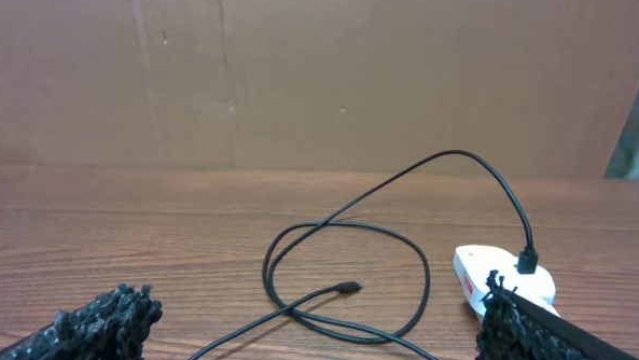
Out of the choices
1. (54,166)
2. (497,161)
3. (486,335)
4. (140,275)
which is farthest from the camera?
(54,166)

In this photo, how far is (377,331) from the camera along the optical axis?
31.1cm

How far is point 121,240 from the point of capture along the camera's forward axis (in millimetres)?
442

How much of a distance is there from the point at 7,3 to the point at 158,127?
0.297 meters

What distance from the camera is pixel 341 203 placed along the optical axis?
53.3cm

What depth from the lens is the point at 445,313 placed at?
0.335 m

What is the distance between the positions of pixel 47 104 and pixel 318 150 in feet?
1.630

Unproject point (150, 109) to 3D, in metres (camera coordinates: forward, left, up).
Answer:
(0.619, 0.301, 0.126)

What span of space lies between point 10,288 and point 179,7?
17.42 inches

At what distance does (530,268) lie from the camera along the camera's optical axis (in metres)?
0.293

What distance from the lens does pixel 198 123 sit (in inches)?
24.56

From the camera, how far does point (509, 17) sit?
525 millimetres

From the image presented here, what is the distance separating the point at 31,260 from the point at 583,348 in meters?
0.523

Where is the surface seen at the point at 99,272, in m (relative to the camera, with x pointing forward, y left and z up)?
(0.389, 0.246, -0.103)

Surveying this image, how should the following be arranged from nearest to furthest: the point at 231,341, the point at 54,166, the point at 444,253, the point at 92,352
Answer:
the point at 92,352 < the point at 231,341 < the point at 444,253 < the point at 54,166

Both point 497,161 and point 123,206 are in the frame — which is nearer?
point 123,206

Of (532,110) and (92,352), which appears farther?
(532,110)

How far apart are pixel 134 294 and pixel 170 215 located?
445 mm

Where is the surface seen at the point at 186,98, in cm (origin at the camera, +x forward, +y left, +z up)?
(60.7, 23.1, 14.2)

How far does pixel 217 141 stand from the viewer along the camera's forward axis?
0.636 m

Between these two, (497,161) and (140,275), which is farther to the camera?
(497,161)

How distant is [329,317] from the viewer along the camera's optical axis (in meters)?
0.331

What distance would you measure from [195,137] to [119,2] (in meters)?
0.242
